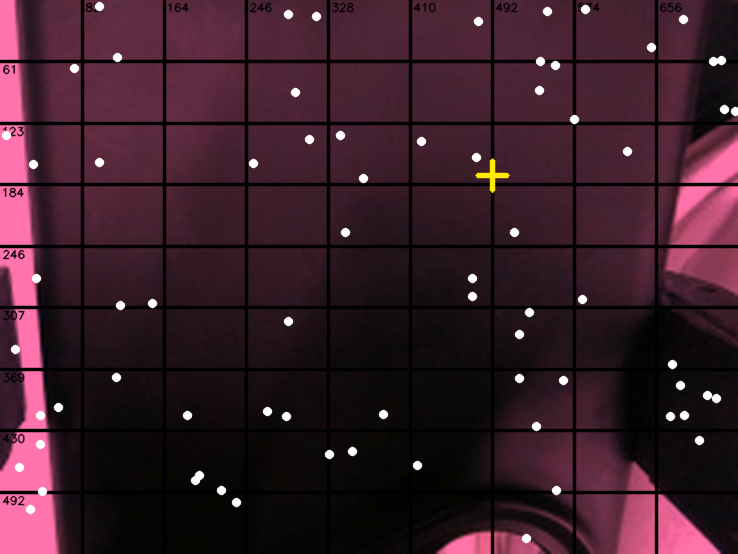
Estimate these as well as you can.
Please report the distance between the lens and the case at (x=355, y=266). 76 millimetres
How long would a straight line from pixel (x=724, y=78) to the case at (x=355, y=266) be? 316 millimetres
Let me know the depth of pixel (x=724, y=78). 333 millimetres
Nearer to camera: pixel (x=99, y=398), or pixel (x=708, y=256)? pixel (x=99, y=398)
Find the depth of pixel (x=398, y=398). 82 millimetres
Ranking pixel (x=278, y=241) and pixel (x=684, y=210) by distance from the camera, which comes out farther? pixel (x=684, y=210)
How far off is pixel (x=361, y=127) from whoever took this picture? 73 millimetres
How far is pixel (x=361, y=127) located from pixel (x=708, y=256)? 260 millimetres
